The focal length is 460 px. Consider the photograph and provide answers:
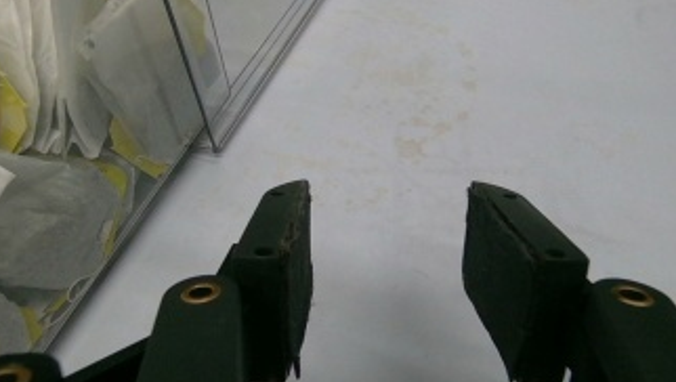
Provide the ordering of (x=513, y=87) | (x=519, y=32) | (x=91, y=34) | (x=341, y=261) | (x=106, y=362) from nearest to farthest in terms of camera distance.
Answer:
(x=106, y=362)
(x=91, y=34)
(x=341, y=261)
(x=513, y=87)
(x=519, y=32)

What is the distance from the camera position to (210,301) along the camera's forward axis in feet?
0.222

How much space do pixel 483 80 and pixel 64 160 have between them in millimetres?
169

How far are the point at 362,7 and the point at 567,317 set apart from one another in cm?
22.5

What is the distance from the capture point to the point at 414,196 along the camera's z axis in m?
0.166

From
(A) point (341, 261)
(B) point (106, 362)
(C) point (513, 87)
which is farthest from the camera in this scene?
(C) point (513, 87)

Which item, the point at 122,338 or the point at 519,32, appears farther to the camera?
the point at 519,32

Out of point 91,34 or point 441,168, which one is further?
point 441,168

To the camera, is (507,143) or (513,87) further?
(513,87)

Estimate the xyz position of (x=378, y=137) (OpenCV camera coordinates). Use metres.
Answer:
(0.017, -0.022, 0.187)

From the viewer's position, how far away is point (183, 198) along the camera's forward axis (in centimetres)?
17.1

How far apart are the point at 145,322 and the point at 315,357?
54 millimetres

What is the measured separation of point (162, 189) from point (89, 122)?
0.045 meters

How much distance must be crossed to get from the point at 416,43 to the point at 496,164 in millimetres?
88

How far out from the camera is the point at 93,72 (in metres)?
0.129

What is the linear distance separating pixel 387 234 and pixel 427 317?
1.28 inches

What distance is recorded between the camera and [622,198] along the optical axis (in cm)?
16.1

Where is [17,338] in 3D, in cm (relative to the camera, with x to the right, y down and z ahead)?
(-8.3, 3.8, 11.9)

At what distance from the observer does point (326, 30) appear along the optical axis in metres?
0.242

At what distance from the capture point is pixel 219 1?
0.876ft

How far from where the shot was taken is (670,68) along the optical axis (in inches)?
8.24

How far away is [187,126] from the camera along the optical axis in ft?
0.573

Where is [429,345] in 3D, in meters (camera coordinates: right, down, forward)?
(0.026, 0.045, 0.130)
